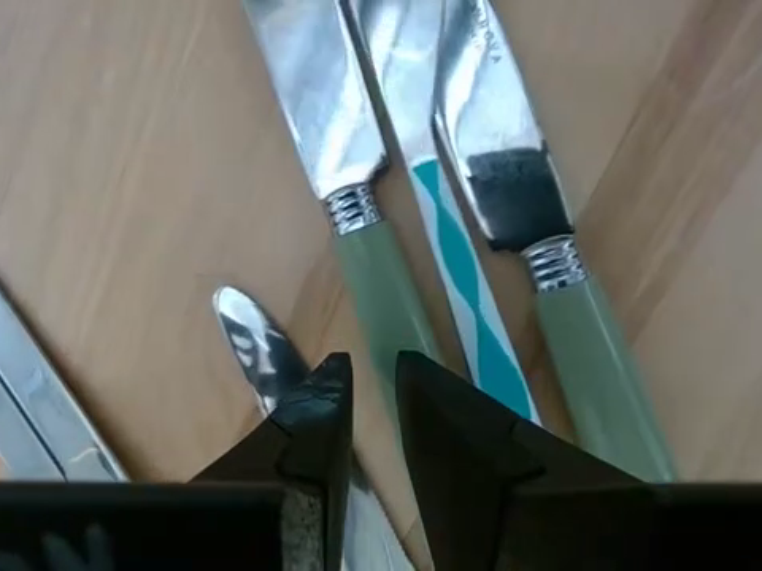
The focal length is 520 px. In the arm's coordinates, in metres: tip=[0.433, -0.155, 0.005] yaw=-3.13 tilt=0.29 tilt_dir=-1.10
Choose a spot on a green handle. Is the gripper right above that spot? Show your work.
Green handle: at (592, 356)
Spot straight below the gripper: (371, 375)
Offset right in the image ≈ 0.043 m
Offset up in the image ≈ 0.008 m
Image right, in the arm's axes = (cos(yaw), sin(yaw)) = (cos(-3.13), sin(-3.13)) = (-1.000, -0.012)
Image up, in the arm's axes = (-sin(yaw), cos(yaw)) = (0.012, -1.000)
Move = offset right × image right + offset up × image up = 0.043 × (-1.000, -0.012) + 0.008 × (0.012, -1.000) = (-0.043, -0.009) m
Target = tip + move = (0.433, -0.155) + (-0.043, -0.009) = (0.390, -0.164) m
Length of the move = √((-0.043)² + (-0.009)²) = 0.044 m
Lined up (within 0.02 m)? 0.044 ≥ 0.02, so no
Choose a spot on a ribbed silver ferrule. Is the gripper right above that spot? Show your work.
Ribbed silver ferrule: at (553, 256)
Spot straight below the gripper: (371, 375)
Offset right in the image ≈ 0.035 m
Offset up in the image ≈ 0.027 m
Image right, in the arm's axes = (cos(yaw), sin(yaw)) = (cos(-3.13), sin(-3.13)) = (-1.000, -0.012)
Image up, in the arm's axes = (-sin(yaw), cos(yaw)) = (0.012, -1.000)
Move = offset right × image right + offset up × image up = 0.035 × (-1.000, -0.012) + 0.027 × (0.012, -1.000) = (-0.035, -0.027) m
Target = tip + move = (0.433, -0.155) + (-0.035, -0.027) = (0.398, -0.182) m
Length of the move = √((-0.035)² + (-0.027)²) = 0.044 m
Lined up (within 0.02 m)? 0.044 ≥ 0.02, so no
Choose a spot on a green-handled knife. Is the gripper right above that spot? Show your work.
Green-handled knife: at (486, 126)
Spot straight below the gripper: (371, 375)
Offset right in the image ≈ 0.023 m
Offset up in the image ≈ 0.052 m
Image right, in the arm's axes = (cos(yaw), sin(yaw)) = (cos(-3.13), sin(-3.13)) = (-1.000, -0.012)
Image up, in the arm's axes = (-sin(yaw), cos(yaw)) = (0.012, -1.000)
Move = offset right × image right + offset up × image up = 0.023 × (-1.000, -0.012) + 0.052 × (0.012, -1.000) = (-0.022, -0.052) m
Target = tip + move = (0.433, -0.155) + (-0.022, -0.052) = (0.411, -0.207) m
Length of the move = √((-0.022)² + (-0.052)²) = 0.056 m
Lined up (within 0.02 m)? 0.056 ≥ 0.02, so no
